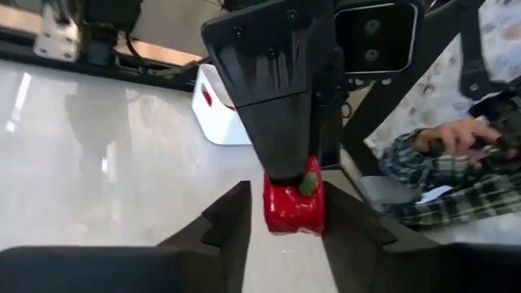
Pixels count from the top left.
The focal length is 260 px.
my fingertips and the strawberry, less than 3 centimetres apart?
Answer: yes
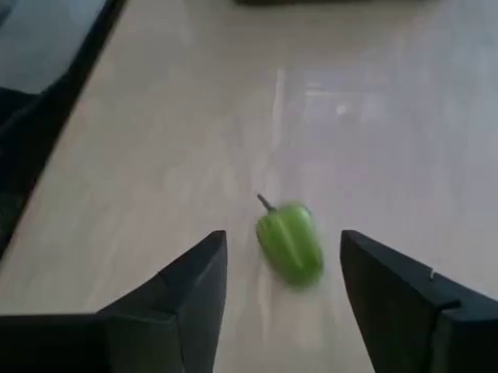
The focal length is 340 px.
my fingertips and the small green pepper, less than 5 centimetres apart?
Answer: yes
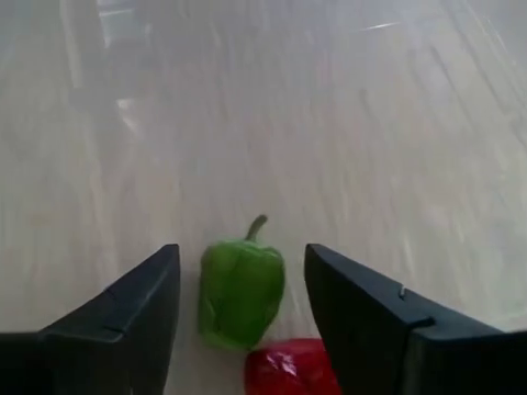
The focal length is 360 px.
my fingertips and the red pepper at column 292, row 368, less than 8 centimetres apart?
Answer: yes
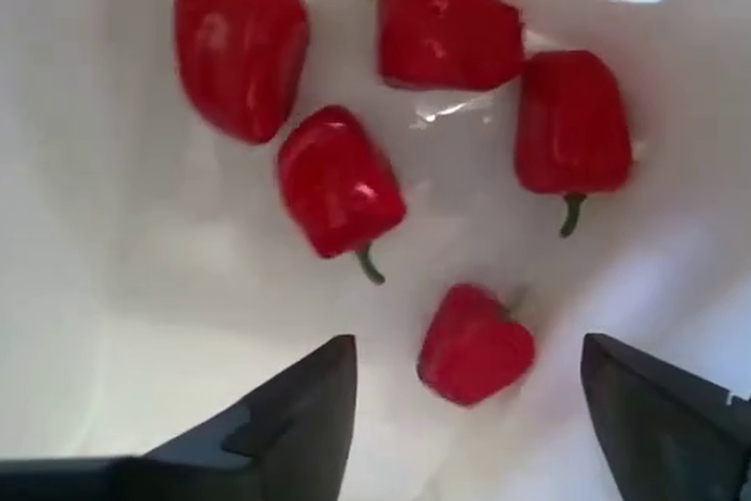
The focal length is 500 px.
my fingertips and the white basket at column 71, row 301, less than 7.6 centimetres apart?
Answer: no
